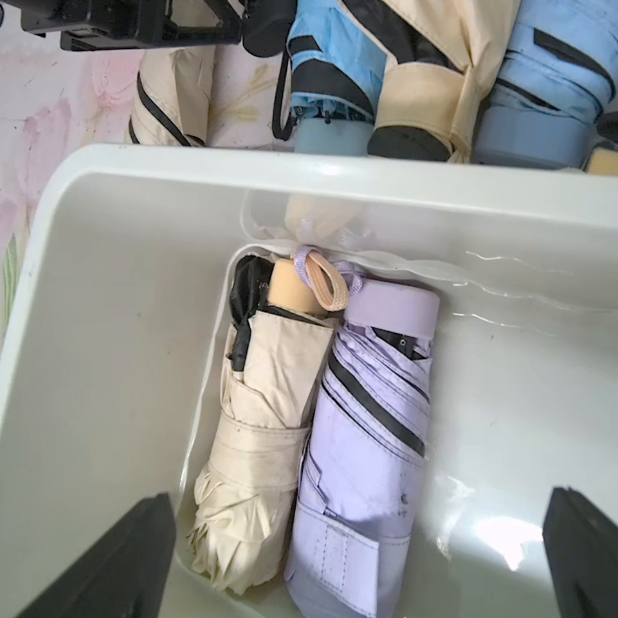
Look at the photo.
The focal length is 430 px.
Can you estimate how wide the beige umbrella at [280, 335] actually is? 48 millimetres
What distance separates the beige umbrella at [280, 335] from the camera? 225 millimetres
